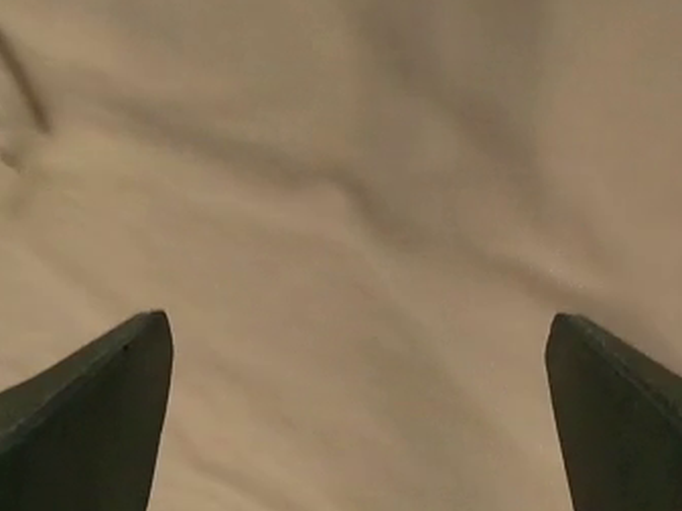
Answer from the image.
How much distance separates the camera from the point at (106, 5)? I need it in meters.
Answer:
0.304 meters
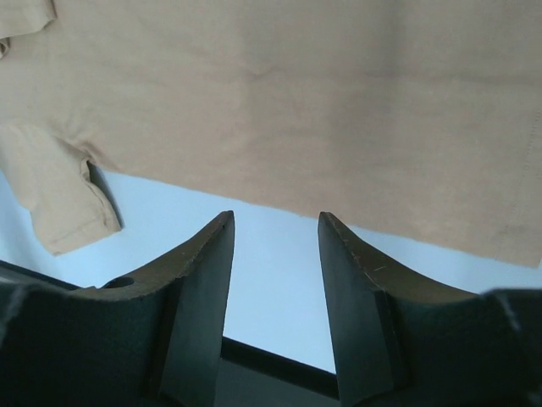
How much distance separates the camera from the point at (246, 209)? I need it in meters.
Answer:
0.313 meters
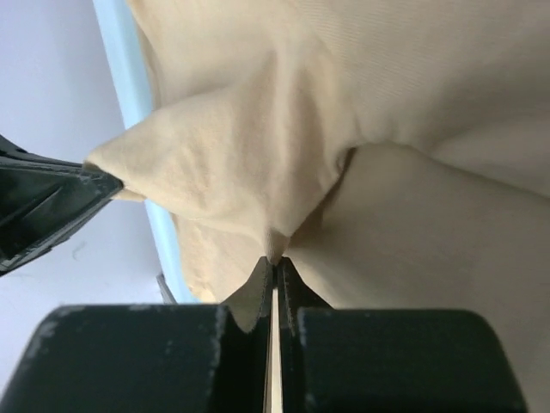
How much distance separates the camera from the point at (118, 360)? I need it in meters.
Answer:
0.037 meters
